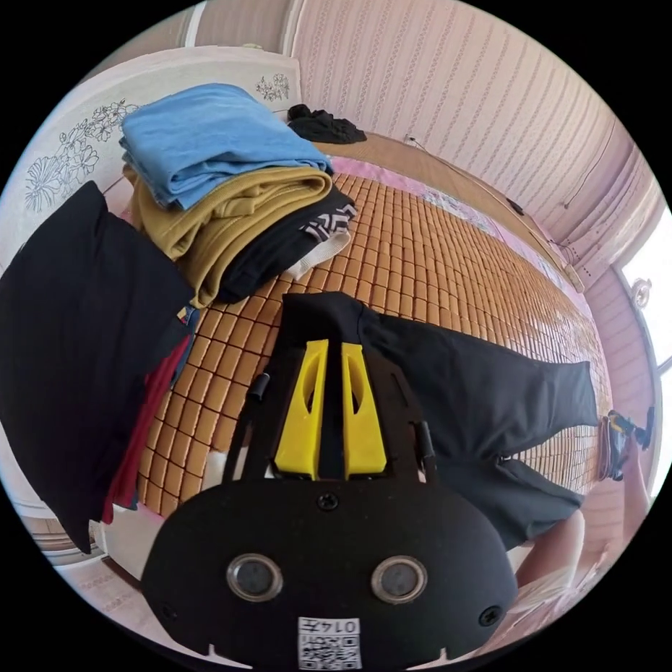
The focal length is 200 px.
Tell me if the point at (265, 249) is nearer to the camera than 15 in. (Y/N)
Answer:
Y
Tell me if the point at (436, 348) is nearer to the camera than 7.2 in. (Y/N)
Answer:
N
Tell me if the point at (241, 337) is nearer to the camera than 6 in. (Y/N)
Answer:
N
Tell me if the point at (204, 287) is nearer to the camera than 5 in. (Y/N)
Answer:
N
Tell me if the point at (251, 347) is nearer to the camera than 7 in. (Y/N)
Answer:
N
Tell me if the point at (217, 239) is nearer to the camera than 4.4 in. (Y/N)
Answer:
N
